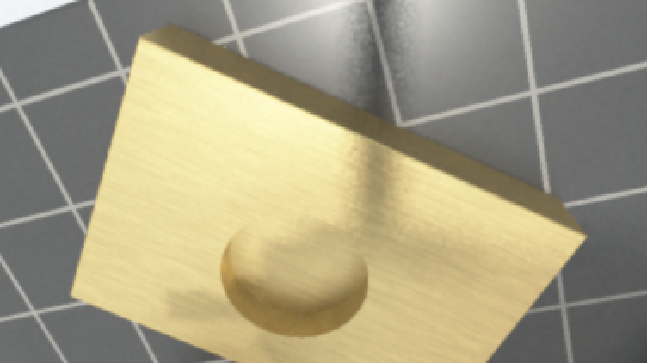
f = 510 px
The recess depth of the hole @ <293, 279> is 1.3 cm.
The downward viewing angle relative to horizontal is 65°.
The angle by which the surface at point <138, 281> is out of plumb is 90°.
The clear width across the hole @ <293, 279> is 4.9 cm.
